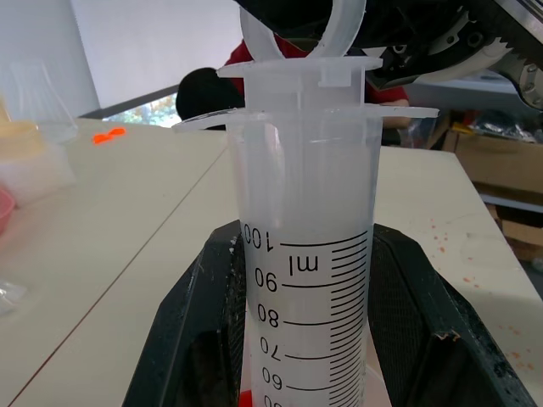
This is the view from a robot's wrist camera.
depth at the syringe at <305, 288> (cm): 7.7
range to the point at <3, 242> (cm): 35.7
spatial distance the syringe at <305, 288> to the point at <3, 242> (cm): 40.9
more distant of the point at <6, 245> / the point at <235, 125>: point at <6, 245>
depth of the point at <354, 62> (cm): 7.0
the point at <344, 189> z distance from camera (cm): 7.3
